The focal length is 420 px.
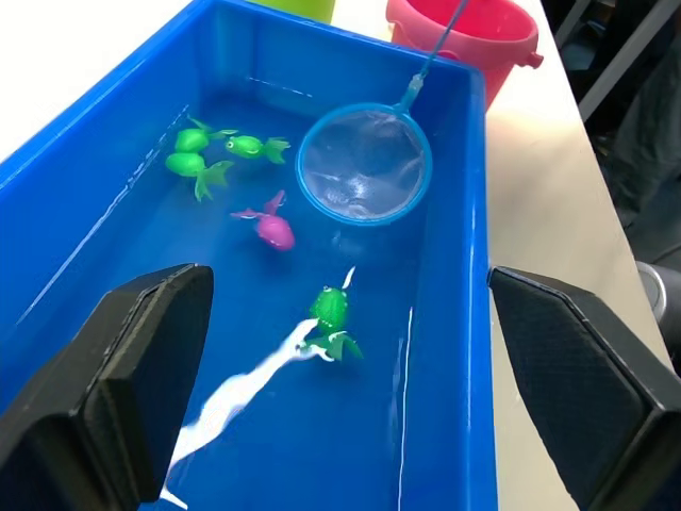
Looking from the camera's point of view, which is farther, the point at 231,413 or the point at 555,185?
the point at 555,185

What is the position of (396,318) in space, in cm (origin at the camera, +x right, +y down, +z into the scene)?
(2.8, 2.9, 19.8)

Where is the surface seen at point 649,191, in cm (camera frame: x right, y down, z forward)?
(82.4, -17.5, 107.6)

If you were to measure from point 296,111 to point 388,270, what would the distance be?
134 millimetres

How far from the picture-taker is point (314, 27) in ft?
0.794

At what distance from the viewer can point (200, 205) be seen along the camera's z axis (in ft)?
0.718

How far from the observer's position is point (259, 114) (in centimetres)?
27.5

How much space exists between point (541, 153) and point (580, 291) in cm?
33.0

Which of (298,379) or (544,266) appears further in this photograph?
(544,266)

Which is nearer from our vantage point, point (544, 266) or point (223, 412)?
point (223, 412)

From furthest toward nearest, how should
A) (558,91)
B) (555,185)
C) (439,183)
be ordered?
(558,91)
(555,185)
(439,183)

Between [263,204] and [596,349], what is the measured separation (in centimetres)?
18.5

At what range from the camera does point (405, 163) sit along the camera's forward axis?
21.7cm

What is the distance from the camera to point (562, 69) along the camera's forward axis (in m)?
0.471

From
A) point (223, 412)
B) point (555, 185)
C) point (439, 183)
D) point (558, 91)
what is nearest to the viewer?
point (223, 412)

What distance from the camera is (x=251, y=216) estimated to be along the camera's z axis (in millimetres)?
214

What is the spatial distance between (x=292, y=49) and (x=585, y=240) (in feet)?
0.793

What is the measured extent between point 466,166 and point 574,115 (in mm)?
310

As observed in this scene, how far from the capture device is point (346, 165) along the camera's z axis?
22.3 cm

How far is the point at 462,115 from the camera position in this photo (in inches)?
8.75

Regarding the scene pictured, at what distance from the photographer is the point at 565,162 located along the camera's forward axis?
1.184 ft

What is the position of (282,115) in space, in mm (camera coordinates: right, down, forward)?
(-36, -95, 278)

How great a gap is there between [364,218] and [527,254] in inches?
4.99
